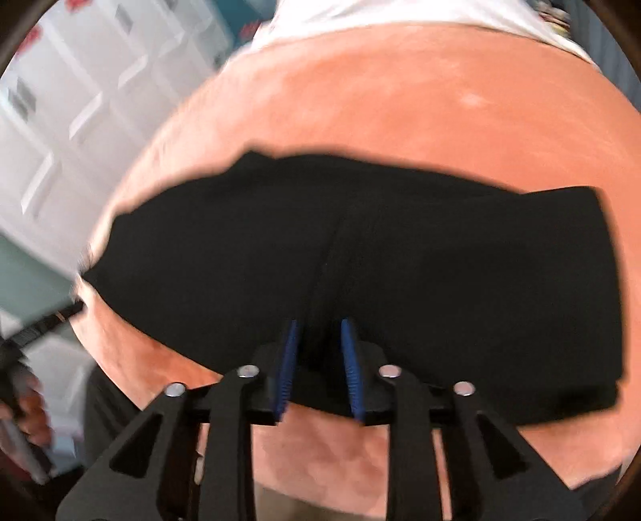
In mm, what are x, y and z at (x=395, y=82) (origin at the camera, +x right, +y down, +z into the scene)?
(126, -296, 312)

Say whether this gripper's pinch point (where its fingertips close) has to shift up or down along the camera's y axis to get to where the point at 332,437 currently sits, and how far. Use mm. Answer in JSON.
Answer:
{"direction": "down", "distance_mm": 86}

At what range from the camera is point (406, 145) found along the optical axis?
0.238m

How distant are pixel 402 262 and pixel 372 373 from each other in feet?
0.347

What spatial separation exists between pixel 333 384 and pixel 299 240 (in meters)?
0.116

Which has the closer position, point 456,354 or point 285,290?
point 456,354

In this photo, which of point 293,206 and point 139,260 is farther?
point 139,260

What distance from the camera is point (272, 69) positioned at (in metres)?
0.520

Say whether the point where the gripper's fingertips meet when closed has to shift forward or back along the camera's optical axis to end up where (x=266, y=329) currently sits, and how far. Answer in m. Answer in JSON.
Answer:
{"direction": "forward", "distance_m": 0.050}

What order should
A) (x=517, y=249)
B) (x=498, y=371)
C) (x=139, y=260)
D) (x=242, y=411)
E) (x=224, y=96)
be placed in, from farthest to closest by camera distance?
(x=224, y=96) > (x=139, y=260) > (x=517, y=249) > (x=498, y=371) > (x=242, y=411)

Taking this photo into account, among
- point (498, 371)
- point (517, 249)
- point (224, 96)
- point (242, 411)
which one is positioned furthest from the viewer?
point (224, 96)

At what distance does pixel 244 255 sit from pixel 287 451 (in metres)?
0.169

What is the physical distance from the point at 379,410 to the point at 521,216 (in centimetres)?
20.2

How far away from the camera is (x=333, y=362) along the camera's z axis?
0.504 ft

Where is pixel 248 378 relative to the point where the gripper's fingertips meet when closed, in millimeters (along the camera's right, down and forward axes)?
(-25, 4, -52)

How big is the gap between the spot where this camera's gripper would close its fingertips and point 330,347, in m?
0.036

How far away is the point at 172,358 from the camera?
20.9cm

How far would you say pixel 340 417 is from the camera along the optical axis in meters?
0.146

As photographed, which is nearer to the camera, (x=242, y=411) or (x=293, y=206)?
(x=242, y=411)

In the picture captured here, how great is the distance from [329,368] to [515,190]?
0.758 feet

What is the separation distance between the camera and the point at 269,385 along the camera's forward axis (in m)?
0.076

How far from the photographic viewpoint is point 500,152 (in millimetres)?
198

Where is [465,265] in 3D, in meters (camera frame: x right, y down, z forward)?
(0.109, 0.002, 0.159)

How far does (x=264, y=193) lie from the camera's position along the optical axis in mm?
247

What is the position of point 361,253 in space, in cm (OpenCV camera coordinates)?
(3.2, -0.6, 18.2)

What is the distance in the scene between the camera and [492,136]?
8.27 inches

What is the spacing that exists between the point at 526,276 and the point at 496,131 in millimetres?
194
